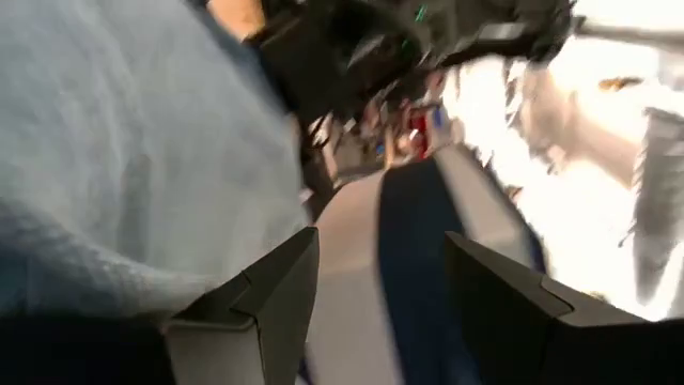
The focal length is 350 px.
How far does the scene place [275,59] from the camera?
188mm

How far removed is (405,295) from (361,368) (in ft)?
0.23

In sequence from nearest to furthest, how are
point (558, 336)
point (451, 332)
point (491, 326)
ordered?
1. point (558, 336)
2. point (491, 326)
3. point (451, 332)

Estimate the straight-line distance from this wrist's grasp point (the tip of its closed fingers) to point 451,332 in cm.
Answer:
16.3

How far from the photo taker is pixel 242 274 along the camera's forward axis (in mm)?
75

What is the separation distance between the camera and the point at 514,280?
2.80 inches

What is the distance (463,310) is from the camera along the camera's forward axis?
3.56 inches

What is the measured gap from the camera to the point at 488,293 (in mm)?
77

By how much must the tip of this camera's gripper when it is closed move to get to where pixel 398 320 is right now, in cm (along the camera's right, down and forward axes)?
(3.0, 7.1, 13.7)

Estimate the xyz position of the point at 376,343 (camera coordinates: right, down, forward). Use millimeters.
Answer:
(27, 110, 254)

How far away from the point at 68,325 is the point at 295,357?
0.06 m

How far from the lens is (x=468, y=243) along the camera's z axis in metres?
0.09

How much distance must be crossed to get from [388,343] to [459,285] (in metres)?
0.18

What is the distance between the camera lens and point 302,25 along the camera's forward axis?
0.616 feet

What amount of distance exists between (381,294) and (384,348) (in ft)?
0.14

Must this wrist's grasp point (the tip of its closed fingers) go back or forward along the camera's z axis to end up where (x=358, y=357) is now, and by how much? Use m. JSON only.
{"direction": "forward", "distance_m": 0.151}

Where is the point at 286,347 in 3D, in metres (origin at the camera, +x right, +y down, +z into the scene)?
(-0.013, 0.036, 0.081)

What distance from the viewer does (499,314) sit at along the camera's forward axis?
7.3 centimetres

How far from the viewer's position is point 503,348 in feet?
0.24

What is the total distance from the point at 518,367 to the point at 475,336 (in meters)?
0.02

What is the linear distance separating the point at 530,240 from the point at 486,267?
0.17m

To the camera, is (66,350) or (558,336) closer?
(66,350)

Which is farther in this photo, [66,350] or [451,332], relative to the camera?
[451,332]

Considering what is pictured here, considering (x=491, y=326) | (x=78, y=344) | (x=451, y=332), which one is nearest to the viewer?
(x=78, y=344)

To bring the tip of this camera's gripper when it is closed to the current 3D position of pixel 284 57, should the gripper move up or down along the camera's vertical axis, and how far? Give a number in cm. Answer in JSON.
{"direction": "up", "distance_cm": 9.3}

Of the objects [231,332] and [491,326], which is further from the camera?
[491,326]

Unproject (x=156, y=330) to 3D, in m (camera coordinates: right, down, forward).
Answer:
(-0.019, 0.014, 0.035)
